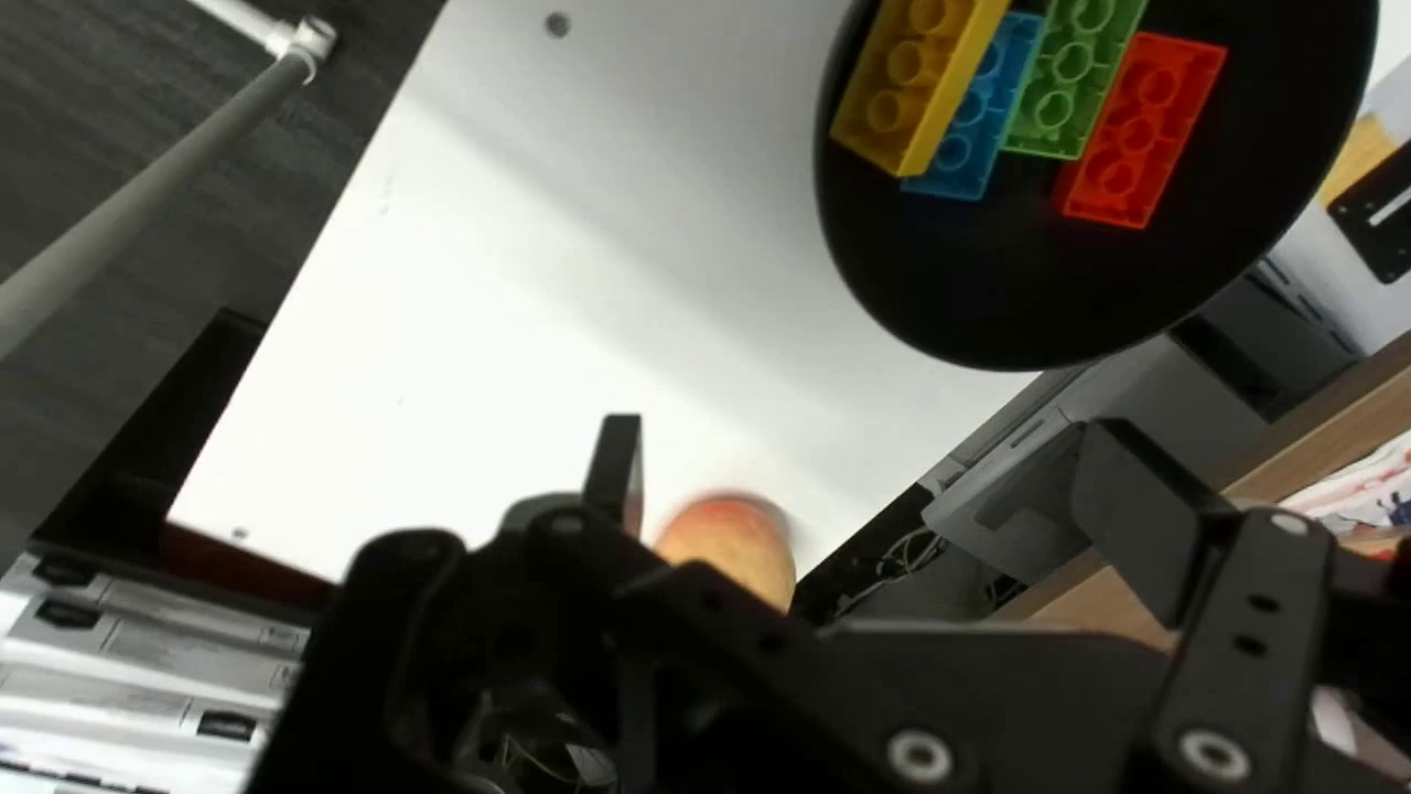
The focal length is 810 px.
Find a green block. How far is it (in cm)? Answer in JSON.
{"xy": [1068, 83], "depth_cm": 27.0}
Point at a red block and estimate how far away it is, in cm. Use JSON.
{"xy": [1146, 126], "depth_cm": 27.6}
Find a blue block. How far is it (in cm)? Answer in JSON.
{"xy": [976, 120], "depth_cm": 27.1}
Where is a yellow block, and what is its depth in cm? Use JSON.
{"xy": [908, 83], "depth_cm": 25.0}
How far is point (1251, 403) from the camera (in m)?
0.990
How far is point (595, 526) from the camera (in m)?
0.114
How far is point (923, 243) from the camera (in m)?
0.316
